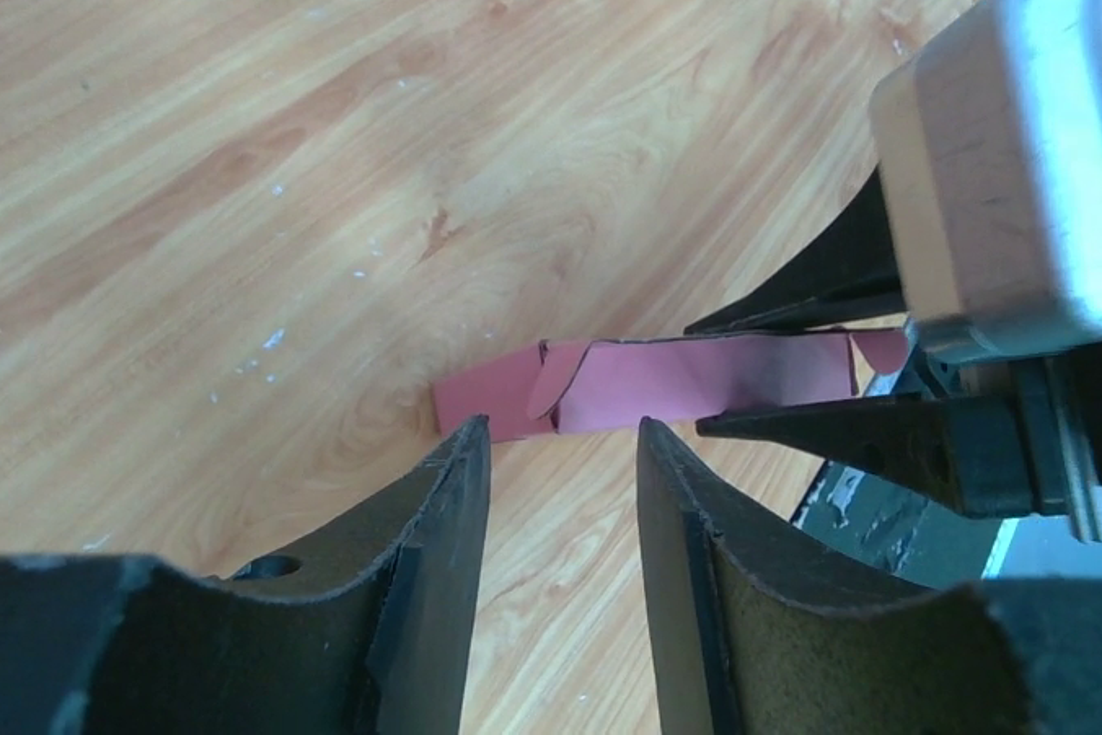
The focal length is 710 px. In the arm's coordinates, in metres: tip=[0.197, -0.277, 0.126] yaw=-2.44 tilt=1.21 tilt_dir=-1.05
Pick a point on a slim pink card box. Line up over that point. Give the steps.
Slim pink card box: pixel (563, 385)
Spot straight below the gripper: (418, 480)
Offset right in the picture ≈ 0.014 m
Offset up in the picture ≈ 0.018 m
Picture right, in the arm's axes = (cos(yaw), sin(yaw)) = (cos(-2.44), sin(-2.44)) = (-0.764, -0.645)
Picture up, in the arm's axes = (-sin(yaw), cos(yaw)) = (0.645, -0.764)
Move = offset right × picture right + offset up × picture up = 0.014 × (-0.764, -0.645) + 0.018 × (0.645, -0.764) = (0.001, -0.023) m
Goal = tip + move = (0.197, -0.277) + (0.001, -0.023) = (0.198, -0.300) m
Length of the move = √(0.001² + (-0.023)²) = 0.023 m
Lined up already (within 0.02 m)? 0.023 ≥ 0.02, so no
